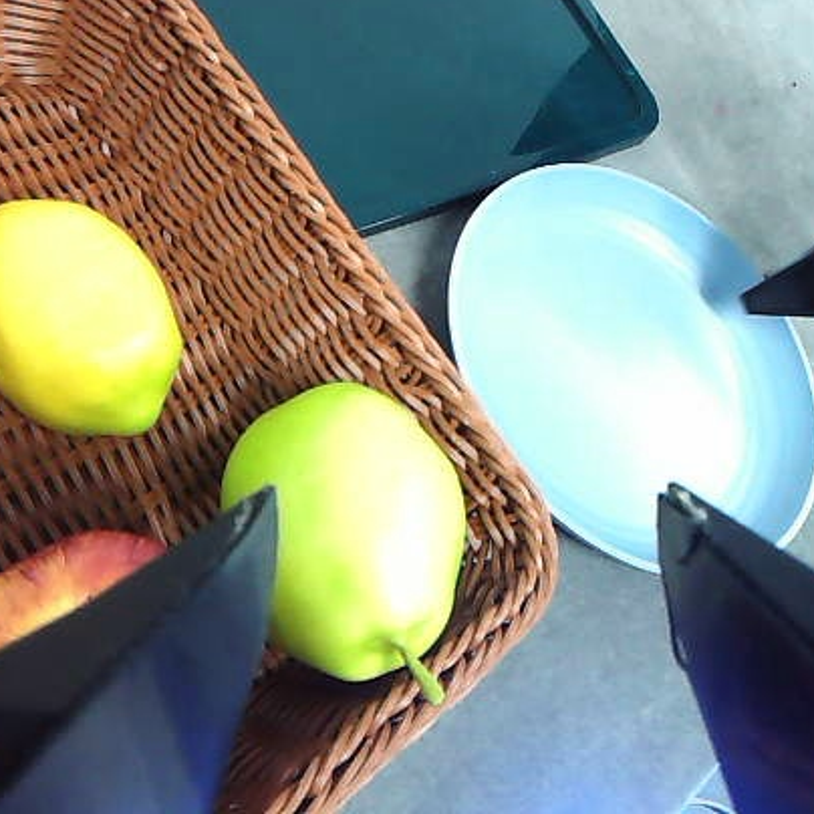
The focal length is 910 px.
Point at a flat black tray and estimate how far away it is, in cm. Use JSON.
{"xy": [395, 51], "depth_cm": 44.7}
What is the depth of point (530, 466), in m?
0.378
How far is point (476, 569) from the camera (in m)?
0.291
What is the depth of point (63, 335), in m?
0.253
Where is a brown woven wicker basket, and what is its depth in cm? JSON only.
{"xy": [55, 29], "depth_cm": 33.7}
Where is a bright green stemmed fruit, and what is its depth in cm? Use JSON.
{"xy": [351, 522], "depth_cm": 24.7}
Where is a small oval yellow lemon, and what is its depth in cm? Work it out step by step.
Position in the image: (67, 313)
Edge pixels: (15, 200), (122, 436)
Apparent size = sqrt((122 - 15)^2 + (436 - 200)^2) = 259 px
Actual size: about 7.7 cm
Distance from the camera = focal length * actual size / apparent size = 910 * 7.7 / 259 = 27.1 cm
